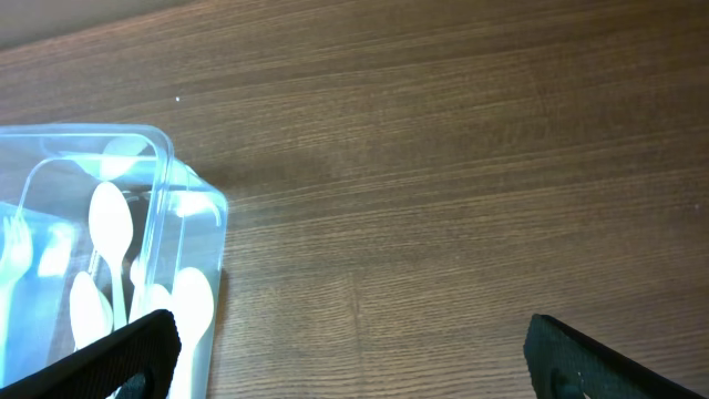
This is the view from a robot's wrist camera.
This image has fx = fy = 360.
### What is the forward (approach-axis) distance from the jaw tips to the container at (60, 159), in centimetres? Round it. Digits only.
16

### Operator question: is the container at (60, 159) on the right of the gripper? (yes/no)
no

